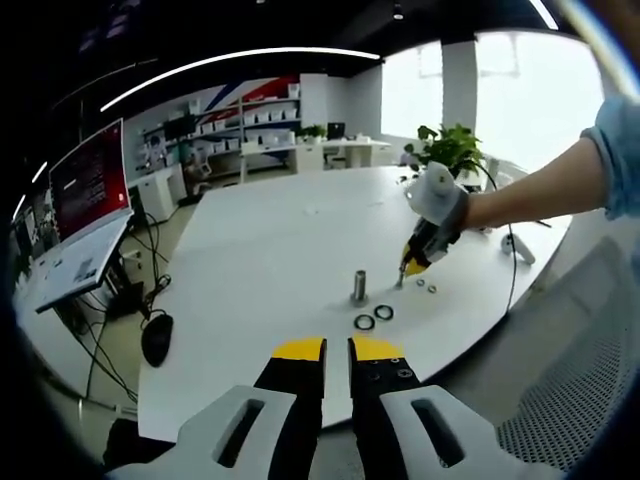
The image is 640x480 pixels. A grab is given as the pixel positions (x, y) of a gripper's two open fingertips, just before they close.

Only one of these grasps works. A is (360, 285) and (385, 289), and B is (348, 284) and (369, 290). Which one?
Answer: B

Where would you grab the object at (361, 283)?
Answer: [[347, 284], [372, 289]]

